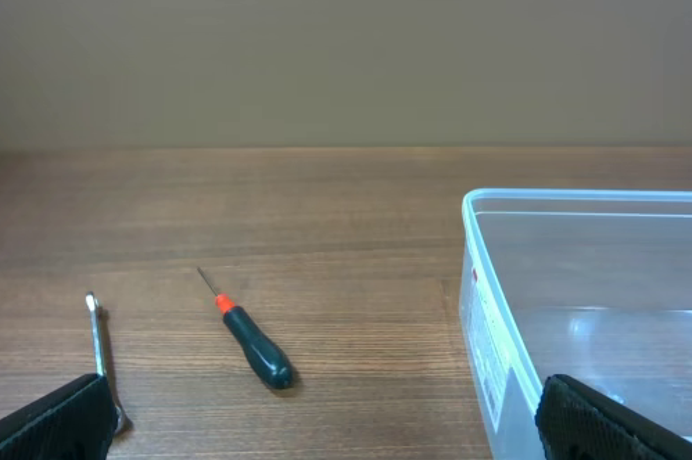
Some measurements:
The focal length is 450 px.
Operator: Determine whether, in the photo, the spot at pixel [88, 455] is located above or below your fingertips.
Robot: Below
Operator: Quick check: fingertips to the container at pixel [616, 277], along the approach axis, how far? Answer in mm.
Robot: Approximately 211 mm
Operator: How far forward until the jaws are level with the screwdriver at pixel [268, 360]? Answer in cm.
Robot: Approximately 15.6 cm
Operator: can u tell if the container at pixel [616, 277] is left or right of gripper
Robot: Right
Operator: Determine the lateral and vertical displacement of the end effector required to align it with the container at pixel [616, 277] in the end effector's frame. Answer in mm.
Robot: 211 mm right, 99 mm down
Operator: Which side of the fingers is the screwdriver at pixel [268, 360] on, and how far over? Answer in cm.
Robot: 3.9 cm left
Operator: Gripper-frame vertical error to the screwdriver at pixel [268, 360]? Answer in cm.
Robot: 12.9 cm down
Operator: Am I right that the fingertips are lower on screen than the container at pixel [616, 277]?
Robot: Yes
